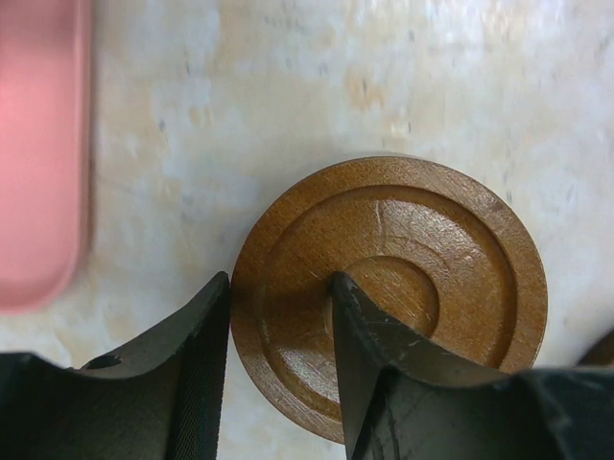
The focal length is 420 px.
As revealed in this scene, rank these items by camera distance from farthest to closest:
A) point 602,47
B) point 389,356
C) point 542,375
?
point 602,47, point 389,356, point 542,375

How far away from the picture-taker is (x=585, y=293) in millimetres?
154

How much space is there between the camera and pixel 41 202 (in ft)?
0.501

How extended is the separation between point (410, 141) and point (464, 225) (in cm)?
3.4

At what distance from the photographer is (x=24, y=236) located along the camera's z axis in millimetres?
156

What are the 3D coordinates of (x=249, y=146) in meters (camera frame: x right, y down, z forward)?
(-0.021, -0.030, 0.148)

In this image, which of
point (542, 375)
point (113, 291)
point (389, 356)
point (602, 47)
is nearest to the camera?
point (542, 375)

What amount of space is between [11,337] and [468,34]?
0.212m

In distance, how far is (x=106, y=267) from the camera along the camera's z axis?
16.0cm

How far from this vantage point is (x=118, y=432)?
0.049 m

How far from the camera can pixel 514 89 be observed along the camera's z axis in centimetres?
14.0

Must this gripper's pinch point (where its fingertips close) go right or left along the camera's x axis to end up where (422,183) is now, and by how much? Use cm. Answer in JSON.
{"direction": "right", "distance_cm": 4.7}

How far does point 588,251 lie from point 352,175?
0.088 metres

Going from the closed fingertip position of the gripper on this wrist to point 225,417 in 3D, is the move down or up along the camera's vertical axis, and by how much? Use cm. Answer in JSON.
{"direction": "down", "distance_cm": 5.9}

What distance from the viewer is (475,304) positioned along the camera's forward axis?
14.7cm

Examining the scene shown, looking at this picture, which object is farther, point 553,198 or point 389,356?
point 553,198

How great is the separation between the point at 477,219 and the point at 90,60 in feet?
0.480

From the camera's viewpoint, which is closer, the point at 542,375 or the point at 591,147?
the point at 542,375

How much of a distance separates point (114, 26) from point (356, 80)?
87mm

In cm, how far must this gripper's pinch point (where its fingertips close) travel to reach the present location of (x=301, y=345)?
2.4

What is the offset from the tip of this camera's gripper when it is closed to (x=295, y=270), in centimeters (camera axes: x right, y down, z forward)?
(0.5, -0.5, -0.1)

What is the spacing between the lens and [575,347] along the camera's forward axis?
0.518 ft

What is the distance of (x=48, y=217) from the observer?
0.154 metres

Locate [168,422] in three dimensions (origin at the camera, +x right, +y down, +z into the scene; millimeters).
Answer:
(-20, 28, 60)

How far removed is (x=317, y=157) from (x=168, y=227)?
0.062 meters

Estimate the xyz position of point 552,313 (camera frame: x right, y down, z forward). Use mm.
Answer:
(89, 31, 156)

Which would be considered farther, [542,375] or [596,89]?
[596,89]
